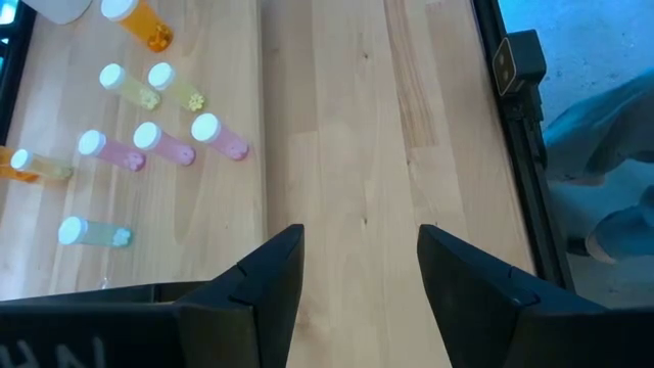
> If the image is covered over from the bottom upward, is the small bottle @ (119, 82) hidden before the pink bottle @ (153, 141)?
No
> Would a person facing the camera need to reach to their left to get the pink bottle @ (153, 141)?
No
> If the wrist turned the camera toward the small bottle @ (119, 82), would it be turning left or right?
Left
